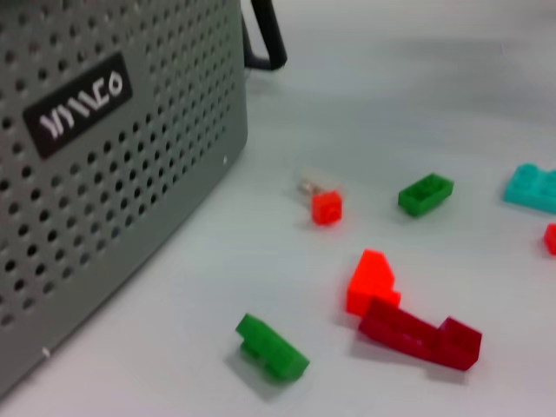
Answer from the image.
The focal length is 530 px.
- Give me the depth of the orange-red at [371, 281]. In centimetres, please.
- 25.0 centimeters
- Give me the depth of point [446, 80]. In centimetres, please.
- 47.1 centimeters
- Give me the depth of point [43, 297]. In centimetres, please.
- 21.8 centimeters
